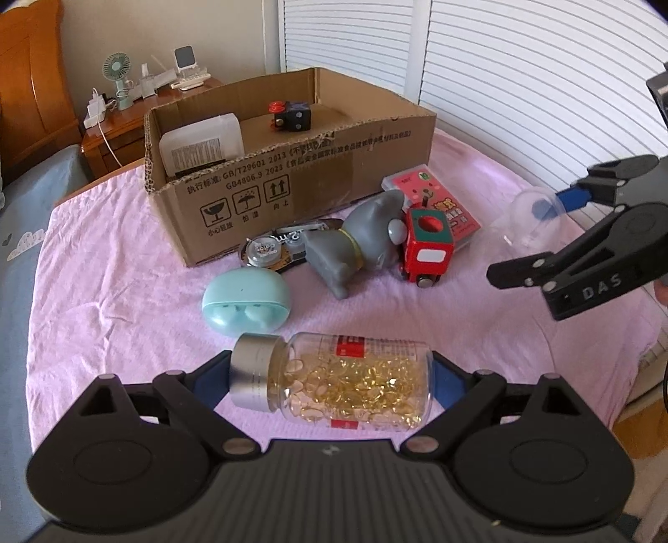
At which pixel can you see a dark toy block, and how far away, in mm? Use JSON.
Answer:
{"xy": [292, 117], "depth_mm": 331}

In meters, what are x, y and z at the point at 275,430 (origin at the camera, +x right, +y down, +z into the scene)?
(-0.031, 0.082, 0.155)

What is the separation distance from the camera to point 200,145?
0.260m

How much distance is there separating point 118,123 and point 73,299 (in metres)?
0.736

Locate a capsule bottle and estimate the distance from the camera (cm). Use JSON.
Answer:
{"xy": [334, 378], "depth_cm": 12.4}

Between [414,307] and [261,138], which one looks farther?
[261,138]

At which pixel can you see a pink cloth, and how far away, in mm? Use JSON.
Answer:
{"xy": [105, 267], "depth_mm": 228}

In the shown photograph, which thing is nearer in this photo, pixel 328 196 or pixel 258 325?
pixel 258 325

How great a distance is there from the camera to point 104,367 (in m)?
0.171

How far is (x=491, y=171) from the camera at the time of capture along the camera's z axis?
32.3 centimetres

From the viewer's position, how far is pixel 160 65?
2.687ft

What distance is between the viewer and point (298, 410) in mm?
123

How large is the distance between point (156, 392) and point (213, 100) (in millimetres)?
392

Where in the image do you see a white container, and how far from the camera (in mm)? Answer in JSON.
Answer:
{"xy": [201, 144], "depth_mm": 260}

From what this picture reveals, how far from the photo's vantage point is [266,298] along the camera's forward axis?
185 mm

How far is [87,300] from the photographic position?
8.08 inches

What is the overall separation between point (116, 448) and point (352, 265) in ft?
0.525

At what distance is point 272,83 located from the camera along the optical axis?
368mm

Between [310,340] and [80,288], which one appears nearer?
[310,340]

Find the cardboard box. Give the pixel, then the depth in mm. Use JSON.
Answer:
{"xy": [292, 176], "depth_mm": 218}

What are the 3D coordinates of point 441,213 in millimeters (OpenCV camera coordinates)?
(74, -46, 198)

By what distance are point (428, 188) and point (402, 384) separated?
19.6 centimetres
